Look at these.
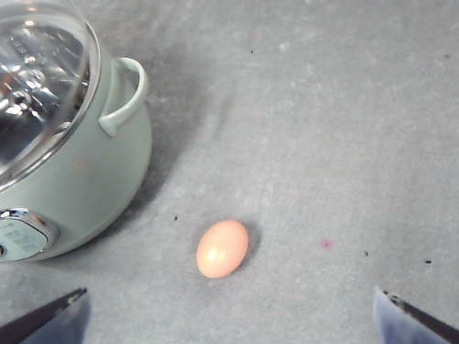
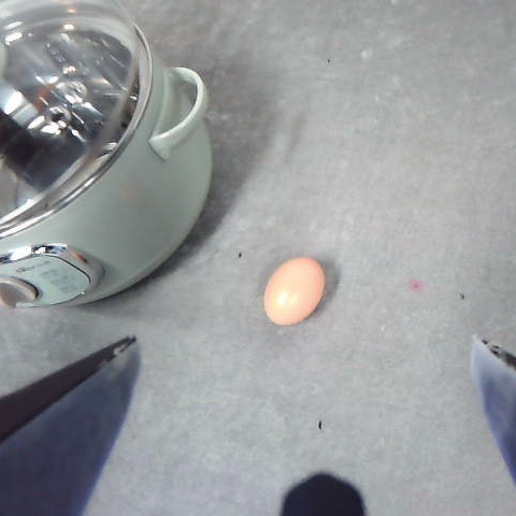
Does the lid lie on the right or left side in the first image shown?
Left.
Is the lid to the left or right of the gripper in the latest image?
Left.
